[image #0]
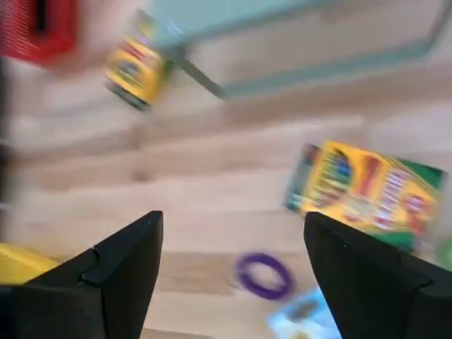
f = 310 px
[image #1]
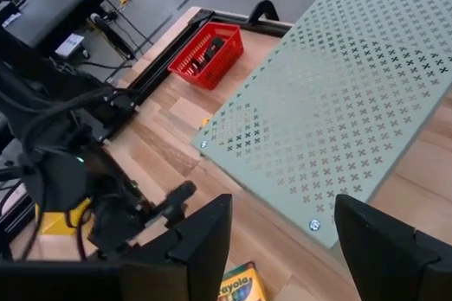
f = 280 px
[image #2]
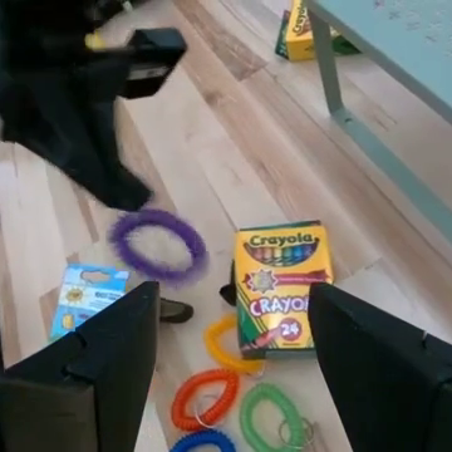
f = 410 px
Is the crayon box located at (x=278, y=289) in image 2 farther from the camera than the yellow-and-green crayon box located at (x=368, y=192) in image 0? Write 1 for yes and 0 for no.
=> 1
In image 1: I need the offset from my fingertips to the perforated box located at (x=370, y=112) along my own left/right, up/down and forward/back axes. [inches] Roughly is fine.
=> right 4, up 0 and forward 7
